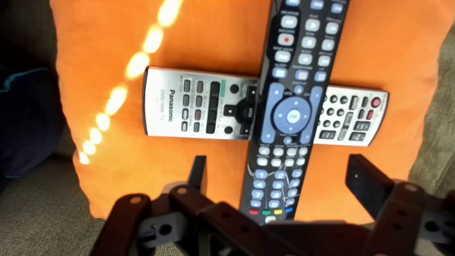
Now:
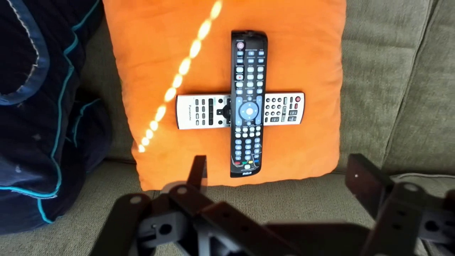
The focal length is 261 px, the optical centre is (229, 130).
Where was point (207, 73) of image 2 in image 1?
[213, 32]
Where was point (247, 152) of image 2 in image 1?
[275, 194]
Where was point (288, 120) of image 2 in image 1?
[351, 138]
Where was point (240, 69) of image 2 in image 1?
[290, 22]
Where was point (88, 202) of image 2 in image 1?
[3, 226]
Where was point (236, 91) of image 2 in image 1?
[274, 72]
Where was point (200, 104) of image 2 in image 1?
[194, 91]
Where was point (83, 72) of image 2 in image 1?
[20, 25]
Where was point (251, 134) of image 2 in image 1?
[289, 162]
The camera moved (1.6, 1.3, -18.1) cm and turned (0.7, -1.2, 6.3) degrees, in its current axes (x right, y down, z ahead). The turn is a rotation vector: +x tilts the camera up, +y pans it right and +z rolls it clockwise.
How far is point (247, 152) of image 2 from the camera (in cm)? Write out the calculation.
Match in image 1: (275, 194)
Lens distortion: small
Corrected for the turn = (275, 194) rotated by (-0.7, 1.2, -6.3) degrees = (288, 192)
Shift in x = 288 - 247 = 41 px
Pixels from centre = 288 - 229 = 59 px
Depth = (focal length · move right - pixels from centre · move ahead) / shift = (261 · 1.6 - 59 · (-18.1)) / 41 = (417.6 - (-1067.9)) / 41 = 1485.5 / 41 = 36.2 cm
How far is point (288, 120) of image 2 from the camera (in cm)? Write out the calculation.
Match in image 1: (351, 138)
Lens distortion: small
Corrected for the turn = (351, 138) rotated by (-0.7, 1.2, -6.3) degrees = (358, 127)
Shift in x = 358 - 288 = 70 px
Pixels from centre = 358 - 229 = 129 px
Depth = (focal length · move right - pixels from centre · move ahead) / shift = (261 · 1.6 - 129 · (-18.1)) / 70 = (417.6 - (-2334.9)) / 70 = 2752.5 / 70 = 39.3 cm
